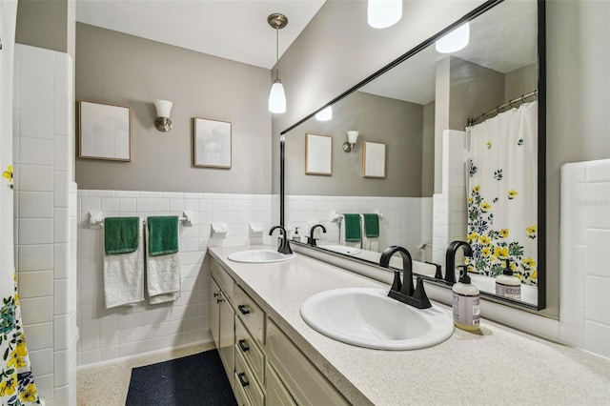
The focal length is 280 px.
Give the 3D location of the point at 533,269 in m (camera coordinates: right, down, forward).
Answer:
(0.62, 0.18, 0.75)

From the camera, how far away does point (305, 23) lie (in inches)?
77.7

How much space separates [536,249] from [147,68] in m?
2.60

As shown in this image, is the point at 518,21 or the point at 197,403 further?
the point at 197,403

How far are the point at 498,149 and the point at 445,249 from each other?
380 mm

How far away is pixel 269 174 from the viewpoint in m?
2.60

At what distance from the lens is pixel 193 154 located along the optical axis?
2279mm

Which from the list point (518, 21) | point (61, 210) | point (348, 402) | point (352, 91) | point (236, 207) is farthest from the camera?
point (236, 207)

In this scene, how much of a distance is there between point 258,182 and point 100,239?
1270 mm

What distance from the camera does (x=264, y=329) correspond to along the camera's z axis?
3.37 feet

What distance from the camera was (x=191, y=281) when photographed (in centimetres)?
226

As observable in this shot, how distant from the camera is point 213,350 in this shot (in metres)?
2.18

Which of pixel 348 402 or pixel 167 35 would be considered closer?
pixel 348 402

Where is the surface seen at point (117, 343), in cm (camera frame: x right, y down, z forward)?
(-138, 103, 202)

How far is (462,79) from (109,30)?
2.40m

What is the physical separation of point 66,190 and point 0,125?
330mm

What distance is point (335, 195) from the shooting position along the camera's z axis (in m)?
1.73

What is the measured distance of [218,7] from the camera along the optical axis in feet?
5.92

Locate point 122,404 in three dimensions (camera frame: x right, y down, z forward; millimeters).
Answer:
(-1049, 1158, 1583)

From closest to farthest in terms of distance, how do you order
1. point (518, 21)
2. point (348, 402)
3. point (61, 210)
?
point (348, 402) < point (518, 21) < point (61, 210)

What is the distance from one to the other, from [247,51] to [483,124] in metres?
2.05

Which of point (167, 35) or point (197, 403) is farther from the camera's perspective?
point (167, 35)

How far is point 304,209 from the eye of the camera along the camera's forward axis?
6.80 feet
